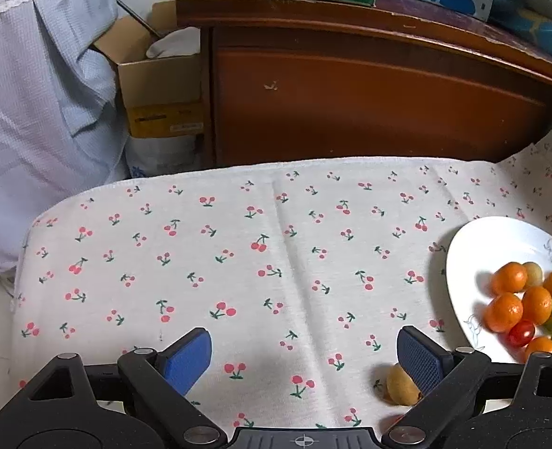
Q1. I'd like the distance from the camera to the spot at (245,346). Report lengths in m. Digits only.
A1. 0.224

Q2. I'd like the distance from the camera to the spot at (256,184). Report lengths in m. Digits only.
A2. 0.333

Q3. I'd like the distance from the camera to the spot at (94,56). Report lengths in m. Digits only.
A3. 0.417

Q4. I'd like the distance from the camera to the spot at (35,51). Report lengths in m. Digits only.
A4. 0.335

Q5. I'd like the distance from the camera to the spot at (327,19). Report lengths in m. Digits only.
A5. 0.286

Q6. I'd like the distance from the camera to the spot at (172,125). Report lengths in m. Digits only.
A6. 0.522

